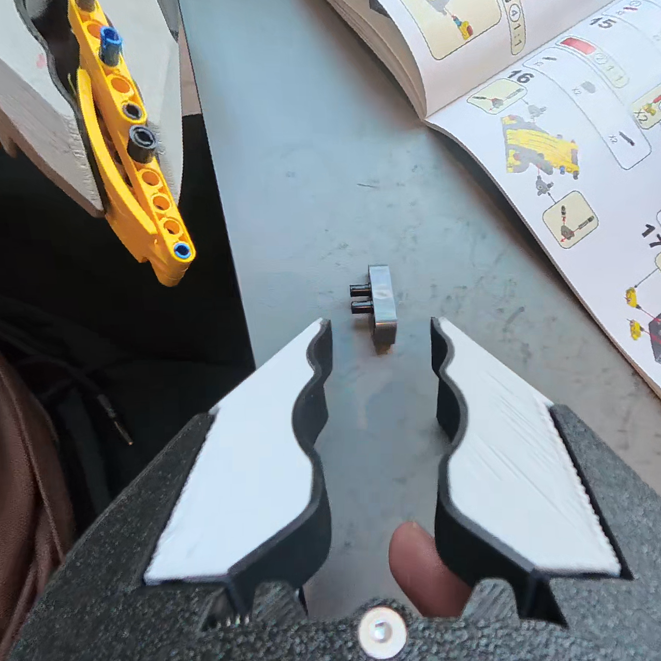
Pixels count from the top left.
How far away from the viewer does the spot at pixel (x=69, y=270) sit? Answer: 29.6 centimetres
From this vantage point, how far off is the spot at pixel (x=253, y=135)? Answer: 19.1 centimetres
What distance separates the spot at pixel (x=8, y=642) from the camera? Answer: 19.2 centimetres
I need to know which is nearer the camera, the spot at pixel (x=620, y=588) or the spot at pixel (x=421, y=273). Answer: the spot at pixel (x=620, y=588)
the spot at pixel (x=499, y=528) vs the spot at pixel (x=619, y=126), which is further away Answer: the spot at pixel (x=619, y=126)
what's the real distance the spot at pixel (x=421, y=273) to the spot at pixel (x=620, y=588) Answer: 13.4 centimetres
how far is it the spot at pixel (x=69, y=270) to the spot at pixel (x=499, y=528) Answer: 30.9 centimetres
